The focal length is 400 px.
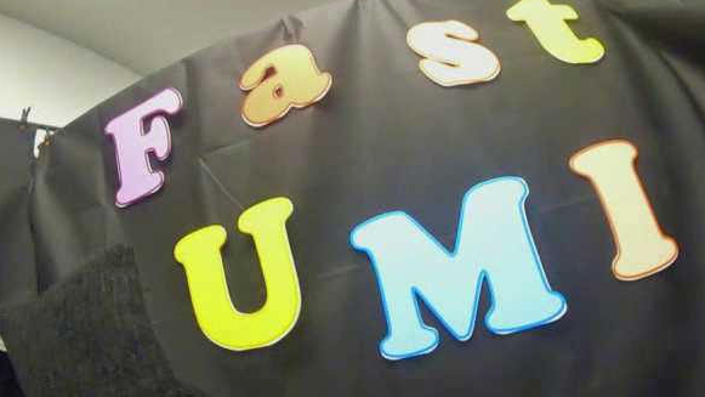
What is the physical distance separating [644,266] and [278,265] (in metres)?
0.721

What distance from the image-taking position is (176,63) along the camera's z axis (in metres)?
1.092

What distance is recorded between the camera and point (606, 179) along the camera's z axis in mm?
650

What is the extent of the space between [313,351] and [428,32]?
0.870 m

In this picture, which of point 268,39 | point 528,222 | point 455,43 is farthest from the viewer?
point 268,39

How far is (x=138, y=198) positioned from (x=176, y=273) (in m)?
0.290

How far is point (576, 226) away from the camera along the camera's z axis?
0.631 m

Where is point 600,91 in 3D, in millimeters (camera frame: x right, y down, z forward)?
(561, -312, 729)

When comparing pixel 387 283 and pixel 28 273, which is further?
pixel 28 273

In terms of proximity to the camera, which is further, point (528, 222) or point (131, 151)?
point (131, 151)

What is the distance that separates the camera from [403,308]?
0.647 m

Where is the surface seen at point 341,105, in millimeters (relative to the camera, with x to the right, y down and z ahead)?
(-20, -241, 861)

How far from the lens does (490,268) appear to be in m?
0.636

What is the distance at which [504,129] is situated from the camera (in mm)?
741

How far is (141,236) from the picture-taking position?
2.867 ft

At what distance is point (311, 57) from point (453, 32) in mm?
363

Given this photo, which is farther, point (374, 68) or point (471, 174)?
point (374, 68)

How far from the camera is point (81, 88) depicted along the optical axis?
262.6 centimetres

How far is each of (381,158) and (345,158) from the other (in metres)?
0.076

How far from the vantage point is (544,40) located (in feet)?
2.667

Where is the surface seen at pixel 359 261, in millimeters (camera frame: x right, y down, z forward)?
(14, 130, 705)

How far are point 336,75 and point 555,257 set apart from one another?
651 mm

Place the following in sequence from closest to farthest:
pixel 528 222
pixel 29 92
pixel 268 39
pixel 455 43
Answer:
pixel 528 222 < pixel 455 43 < pixel 268 39 < pixel 29 92
